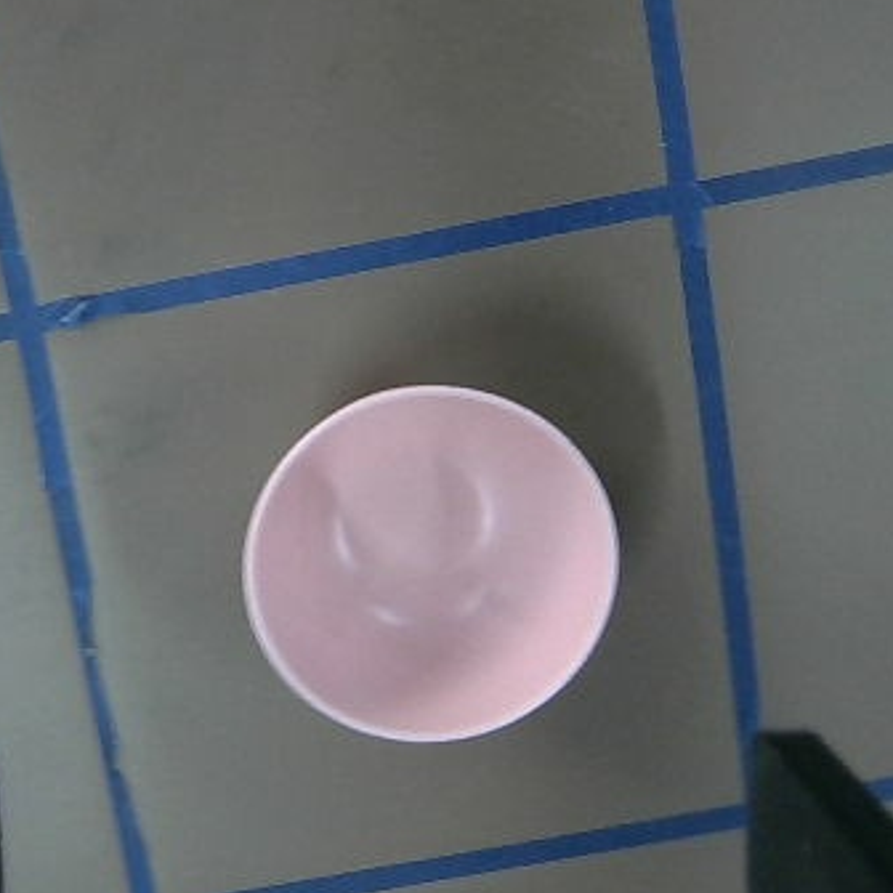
**Question:** Width of the bowl please. Use cm. Number only.
**Answer:** 12.1

**Question:** From the camera, how far is the bowl? Use cm. Number only.
**Answer:** 44.6

